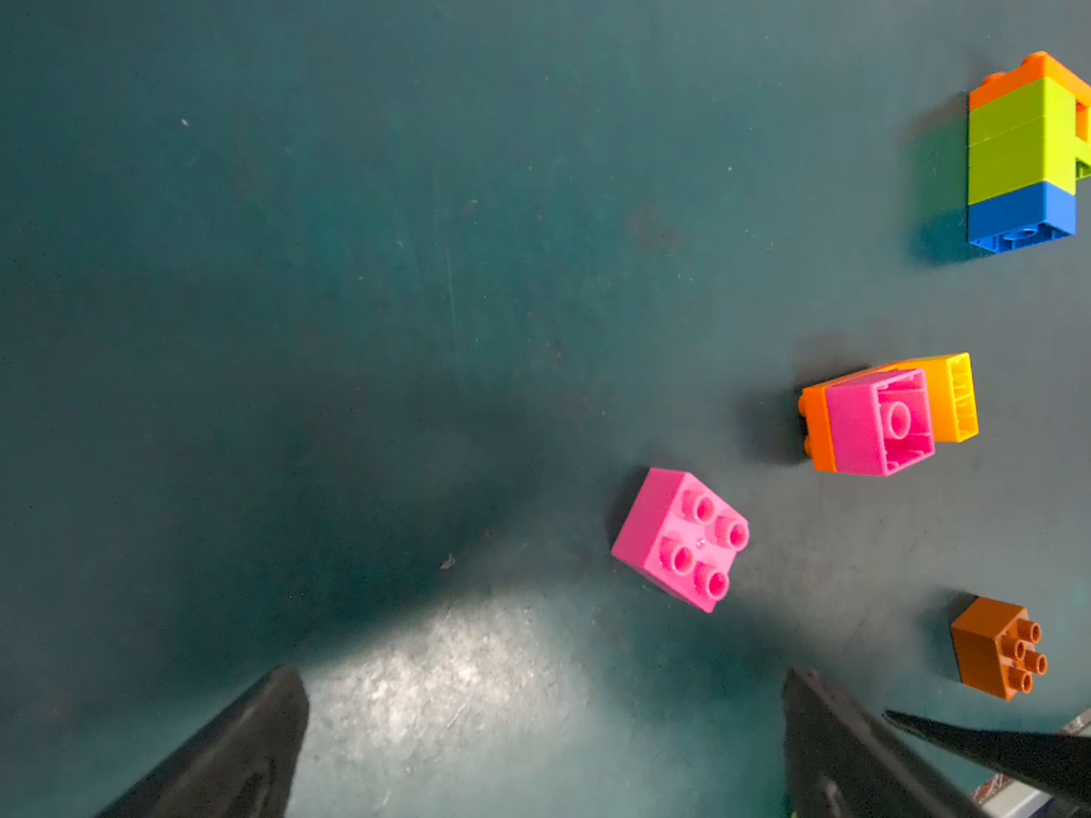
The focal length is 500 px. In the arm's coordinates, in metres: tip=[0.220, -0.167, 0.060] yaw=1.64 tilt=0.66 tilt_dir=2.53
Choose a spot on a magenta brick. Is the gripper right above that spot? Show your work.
Magenta brick: pixel (681, 539)
Going straight down, the gripper lands at: (472, 618)
Error right in the picture ≈ 0.060 m
Error up in the picture ≈ 0.019 m
Picture right, in the arm's axes = (cos(yaw), sin(yaw)) = (cos(1.64), sin(1.64)) = (-0.069, 0.998)
Picture up, in the arm's axes = (-sin(yaw), cos(yaw)) = (-0.998, -0.069)
Move = error right × picture right + error up × picture up = 0.060 × (-0.069, 0.998) + 0.019 × (-0.998, -0.069) = (-0.023, 0.059) m
Target = tip + move = (0.220, -0.167) + (-0.023, 0.059) = (0.197, -0.108) m
Distance to move = √((-0.023)² + 0.059²) = 0.063 m
Lined up (within 0.02 m)? 0.063 ≥ 0.02, so no
